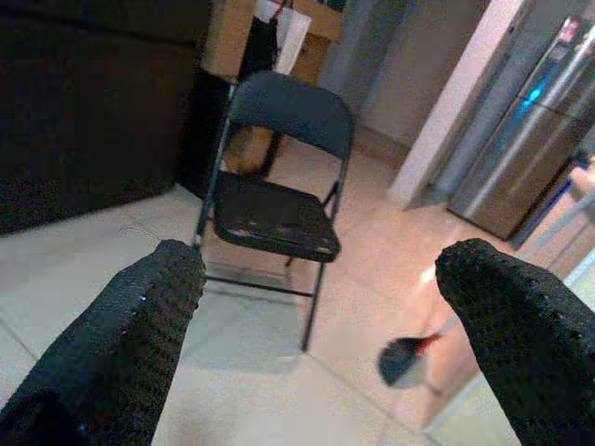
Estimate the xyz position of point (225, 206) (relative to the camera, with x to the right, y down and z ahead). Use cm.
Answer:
(-18.3, -3.3, 97.1)

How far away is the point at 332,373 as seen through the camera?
1077 mm

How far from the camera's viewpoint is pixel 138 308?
0.067 metres

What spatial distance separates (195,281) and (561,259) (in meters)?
1.001

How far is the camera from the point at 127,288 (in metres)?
0.071

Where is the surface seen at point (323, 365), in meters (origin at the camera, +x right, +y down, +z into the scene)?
(0.077, 0.422, 1.088)

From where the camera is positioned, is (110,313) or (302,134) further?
(302,134)

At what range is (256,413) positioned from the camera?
3.007 ft

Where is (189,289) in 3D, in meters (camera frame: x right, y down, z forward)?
(-0.025, 0.016, 0.089)

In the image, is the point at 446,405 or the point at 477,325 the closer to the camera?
the point at 477,325

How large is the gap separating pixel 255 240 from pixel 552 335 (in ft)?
2.829

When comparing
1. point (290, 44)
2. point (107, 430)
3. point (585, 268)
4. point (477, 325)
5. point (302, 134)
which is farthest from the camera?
point (290, 44)

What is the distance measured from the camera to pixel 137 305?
0.067m

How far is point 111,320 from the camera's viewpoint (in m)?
0.065

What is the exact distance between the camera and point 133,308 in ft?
0.219

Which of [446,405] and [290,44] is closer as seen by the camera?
[446,405]

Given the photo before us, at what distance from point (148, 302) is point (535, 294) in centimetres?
7.4

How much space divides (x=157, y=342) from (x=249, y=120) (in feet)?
3.410

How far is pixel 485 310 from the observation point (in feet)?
0.279

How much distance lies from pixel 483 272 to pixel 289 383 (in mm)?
1017

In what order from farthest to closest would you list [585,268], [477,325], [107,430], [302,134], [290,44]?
[290,44] → [302,134] → [585,268] → [477,325] → [107,430]

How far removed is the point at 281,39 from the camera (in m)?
1.532

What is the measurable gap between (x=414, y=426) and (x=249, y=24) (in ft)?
4.627
